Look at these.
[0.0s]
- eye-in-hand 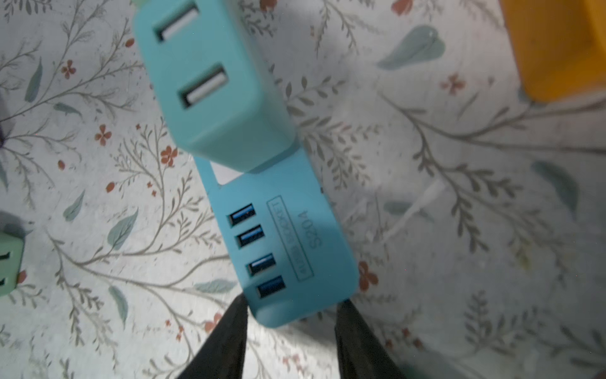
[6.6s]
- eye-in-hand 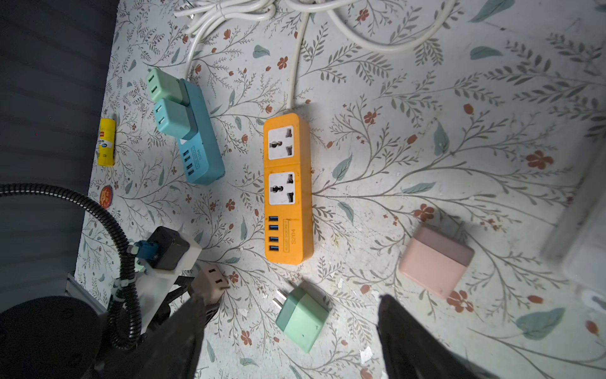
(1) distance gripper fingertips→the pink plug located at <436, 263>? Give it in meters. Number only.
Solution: 0.144
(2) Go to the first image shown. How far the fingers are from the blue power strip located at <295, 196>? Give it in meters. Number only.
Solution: 0.046
